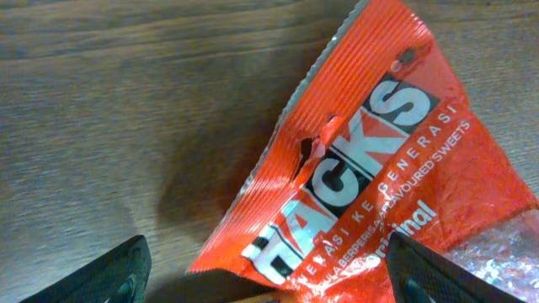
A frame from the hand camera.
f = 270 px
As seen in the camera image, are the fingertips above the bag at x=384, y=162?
No
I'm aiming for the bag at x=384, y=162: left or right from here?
Right
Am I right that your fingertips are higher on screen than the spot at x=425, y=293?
Yes
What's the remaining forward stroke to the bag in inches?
Approximately 0.3 inches
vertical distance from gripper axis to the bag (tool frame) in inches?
Up 1.2 inches
